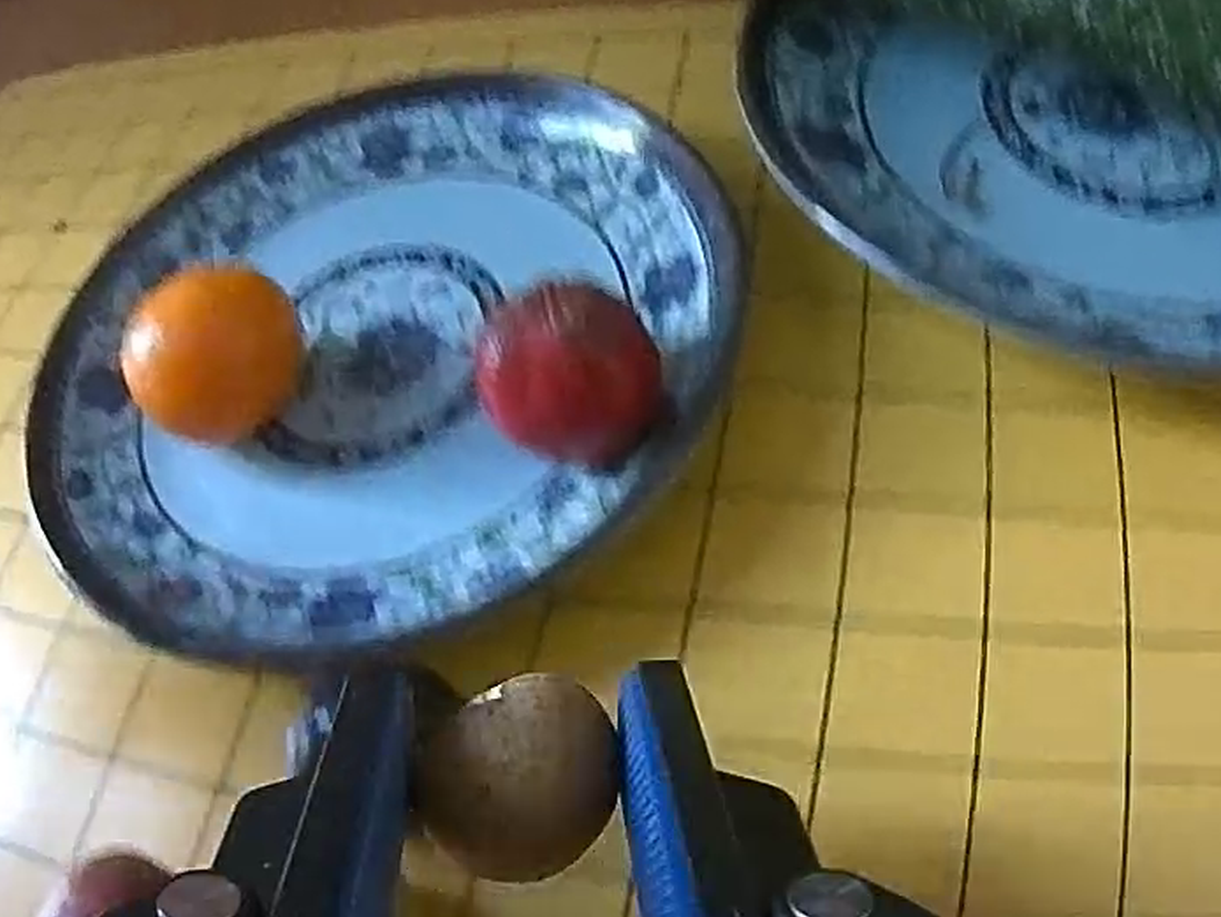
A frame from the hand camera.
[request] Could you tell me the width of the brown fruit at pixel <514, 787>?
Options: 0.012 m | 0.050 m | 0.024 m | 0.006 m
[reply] 0.024 m
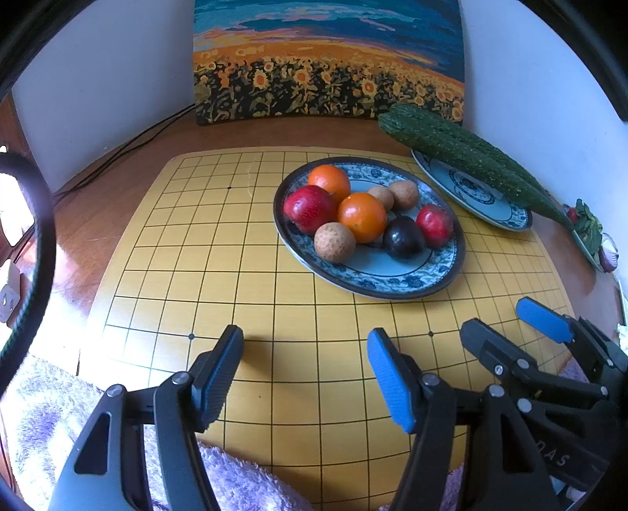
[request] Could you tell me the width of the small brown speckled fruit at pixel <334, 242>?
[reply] 0.024 m
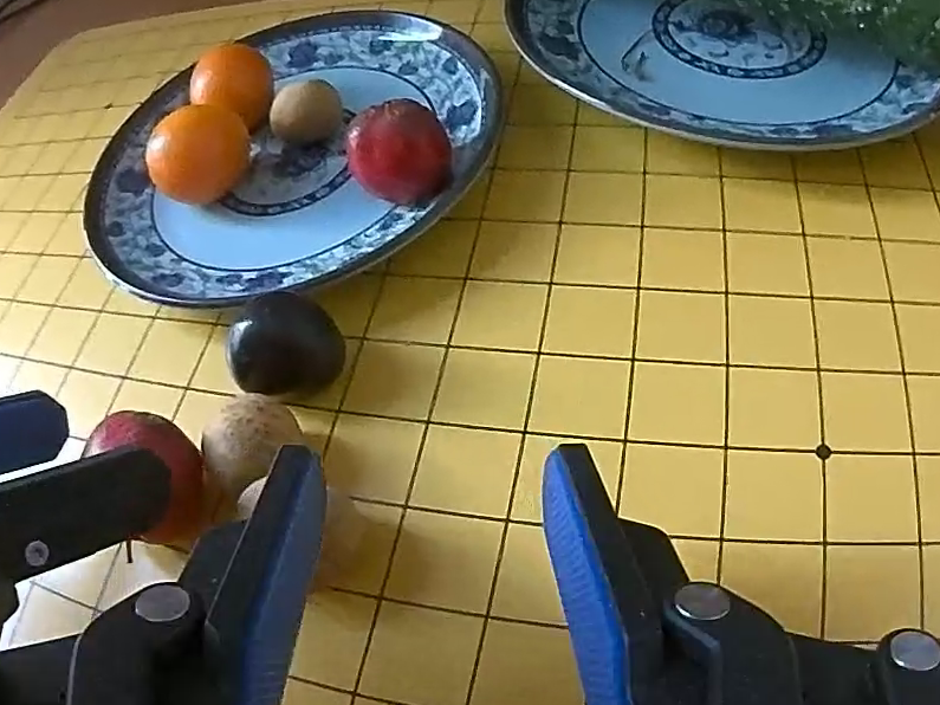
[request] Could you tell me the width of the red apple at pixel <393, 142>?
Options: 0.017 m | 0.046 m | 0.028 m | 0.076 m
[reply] 0.028 m
